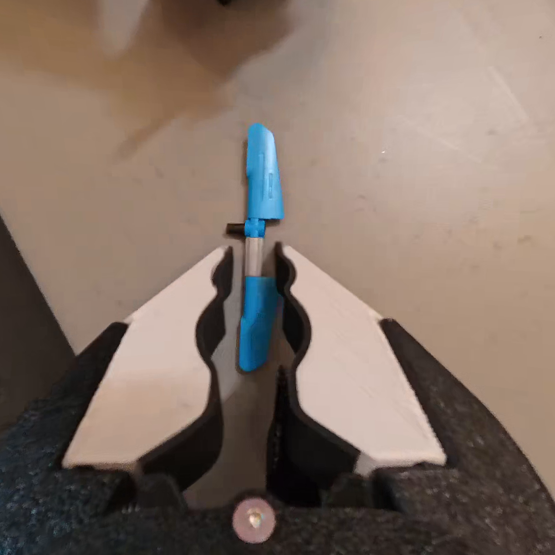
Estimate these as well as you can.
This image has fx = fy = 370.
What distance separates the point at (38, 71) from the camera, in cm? 16.5 centimetres.
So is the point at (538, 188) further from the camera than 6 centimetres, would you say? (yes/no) Yes.
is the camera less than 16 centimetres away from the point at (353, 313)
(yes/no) Yes.
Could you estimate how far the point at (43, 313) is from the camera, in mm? 157 millimetres.
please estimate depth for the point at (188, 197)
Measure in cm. 15.9 centimetres.
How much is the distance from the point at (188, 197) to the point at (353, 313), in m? 0.096 metres.
